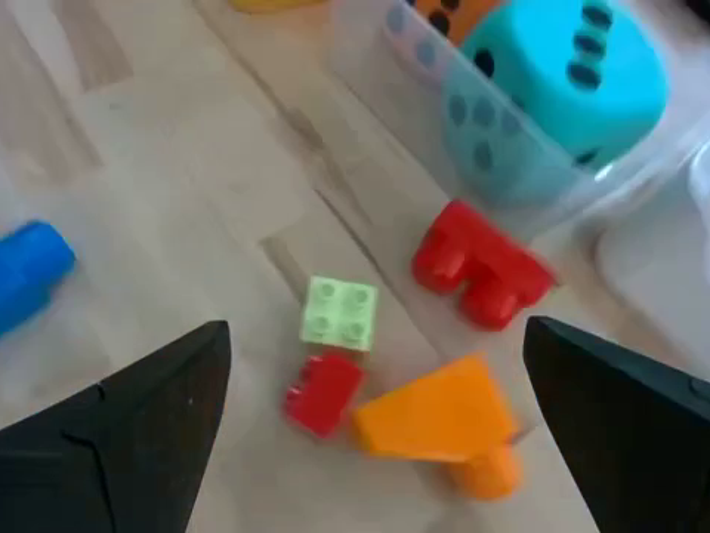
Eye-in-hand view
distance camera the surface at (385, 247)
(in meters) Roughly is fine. about 0.26 m
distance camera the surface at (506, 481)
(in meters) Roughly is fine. about 0.20 m
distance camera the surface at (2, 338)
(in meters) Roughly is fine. about 0.21 m
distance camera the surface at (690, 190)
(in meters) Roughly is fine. about 0.21 m
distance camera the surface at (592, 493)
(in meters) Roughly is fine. about 0.09 m
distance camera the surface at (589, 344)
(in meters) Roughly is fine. about 0.09 m
